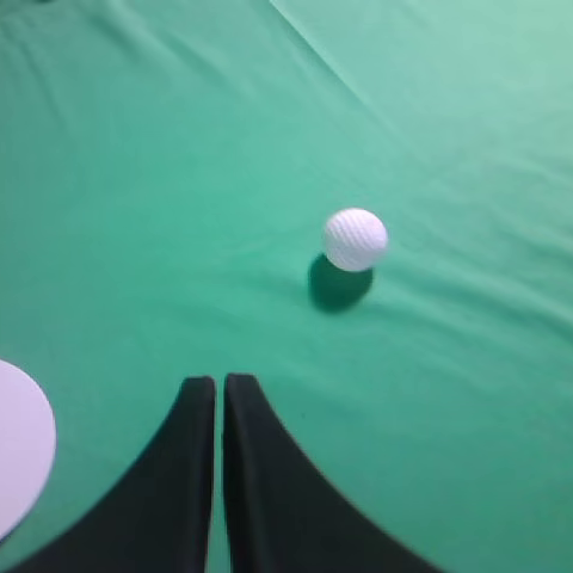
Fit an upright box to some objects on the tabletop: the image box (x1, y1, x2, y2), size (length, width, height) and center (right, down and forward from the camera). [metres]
white golf ball: [325, 208, 388, 272], [0.035, 0.031, 0.040], [0.041, -0.023, 0.379] m

